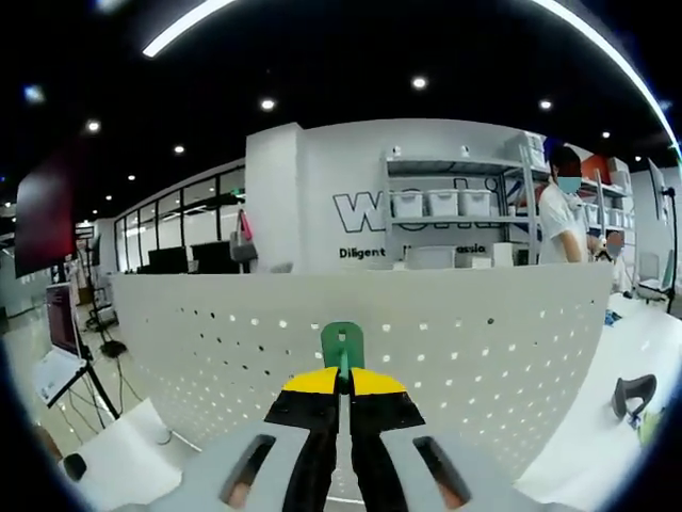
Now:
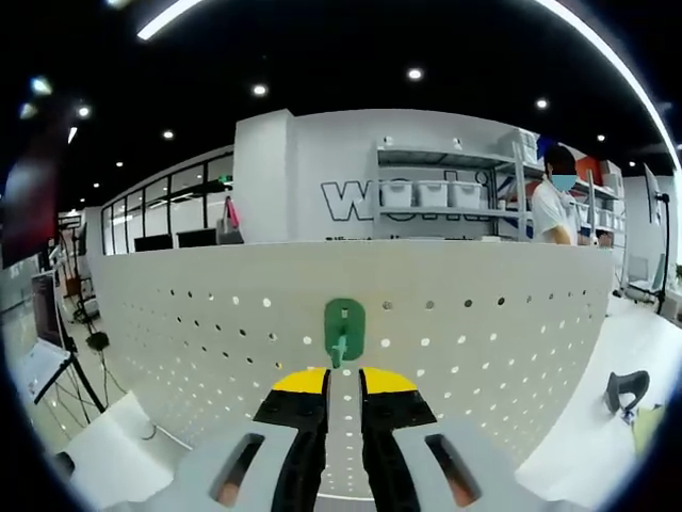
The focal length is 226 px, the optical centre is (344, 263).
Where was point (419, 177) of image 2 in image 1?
[429, 186]
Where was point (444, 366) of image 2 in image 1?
[440, 379]
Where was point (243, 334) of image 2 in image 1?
[261, 349]
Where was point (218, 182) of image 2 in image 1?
[231, 195]
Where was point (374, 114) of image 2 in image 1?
[382, 124]
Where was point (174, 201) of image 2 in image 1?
[187, 213]
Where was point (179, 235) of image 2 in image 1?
[193, 247]
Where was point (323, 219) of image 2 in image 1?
[336, 231]
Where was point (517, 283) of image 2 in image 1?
[507, 303]
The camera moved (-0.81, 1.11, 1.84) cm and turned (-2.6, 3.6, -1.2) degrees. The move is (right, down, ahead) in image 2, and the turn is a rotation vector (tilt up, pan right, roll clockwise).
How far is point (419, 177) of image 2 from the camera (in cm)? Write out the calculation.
In image 1: (429, 186)
Lens distortion: too large to triangulate
Depth by eye ≈ 231.8 cm
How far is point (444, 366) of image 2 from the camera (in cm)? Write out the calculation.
In image 1: (440, 379)
Lens distortion: too large to triangulate
Depth by eye ≈ 13.5 cm
